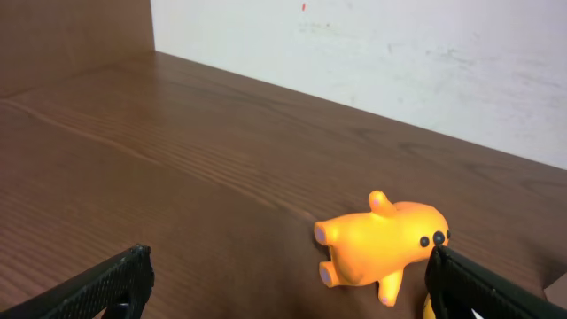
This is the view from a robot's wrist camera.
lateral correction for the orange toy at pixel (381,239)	right
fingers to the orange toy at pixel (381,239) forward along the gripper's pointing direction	120 millimeters
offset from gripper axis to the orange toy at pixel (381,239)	82 millimeters to the right, 97 millimeters down
